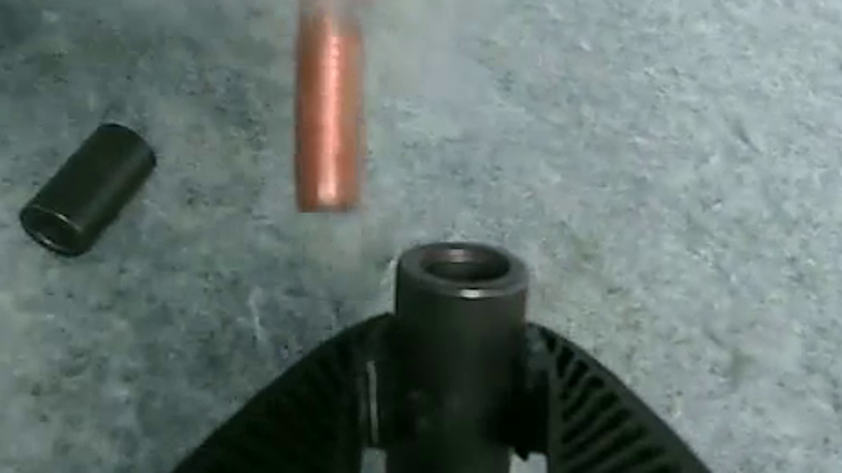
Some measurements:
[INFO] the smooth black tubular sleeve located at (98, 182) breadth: 1.8 cm.
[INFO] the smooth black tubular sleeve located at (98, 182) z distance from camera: 21.1 cm.
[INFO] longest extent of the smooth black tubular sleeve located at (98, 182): 3.8 cm.
